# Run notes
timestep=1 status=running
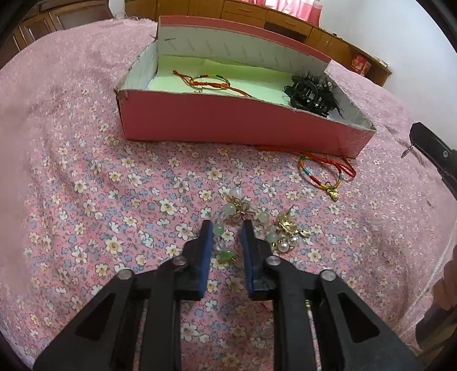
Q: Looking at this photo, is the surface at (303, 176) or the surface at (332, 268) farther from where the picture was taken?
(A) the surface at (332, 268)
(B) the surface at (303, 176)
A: (B)
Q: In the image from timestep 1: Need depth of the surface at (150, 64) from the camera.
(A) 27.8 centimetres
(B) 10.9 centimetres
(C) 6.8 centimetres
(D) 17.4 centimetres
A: (D)
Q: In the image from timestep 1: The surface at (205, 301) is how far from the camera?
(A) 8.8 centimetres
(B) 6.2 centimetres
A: (A)
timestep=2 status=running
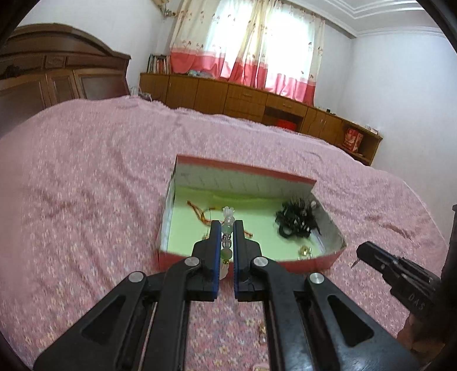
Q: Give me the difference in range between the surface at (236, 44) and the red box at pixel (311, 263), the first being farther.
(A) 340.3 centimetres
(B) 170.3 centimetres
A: (B)
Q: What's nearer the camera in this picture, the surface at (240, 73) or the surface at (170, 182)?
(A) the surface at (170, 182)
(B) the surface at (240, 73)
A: (A)
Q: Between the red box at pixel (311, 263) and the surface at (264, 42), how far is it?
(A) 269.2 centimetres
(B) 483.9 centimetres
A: (A)
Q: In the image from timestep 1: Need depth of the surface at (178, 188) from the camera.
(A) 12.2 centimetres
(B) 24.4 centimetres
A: (A)
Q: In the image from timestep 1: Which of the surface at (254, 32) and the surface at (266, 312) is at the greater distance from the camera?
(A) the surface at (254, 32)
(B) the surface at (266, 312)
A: (A)
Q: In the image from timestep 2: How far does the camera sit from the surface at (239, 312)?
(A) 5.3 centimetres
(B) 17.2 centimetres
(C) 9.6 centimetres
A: (B)
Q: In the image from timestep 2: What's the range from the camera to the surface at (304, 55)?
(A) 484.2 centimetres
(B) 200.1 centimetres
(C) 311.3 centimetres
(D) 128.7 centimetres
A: (B)
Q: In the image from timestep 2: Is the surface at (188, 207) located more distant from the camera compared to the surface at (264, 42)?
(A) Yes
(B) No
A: (B)
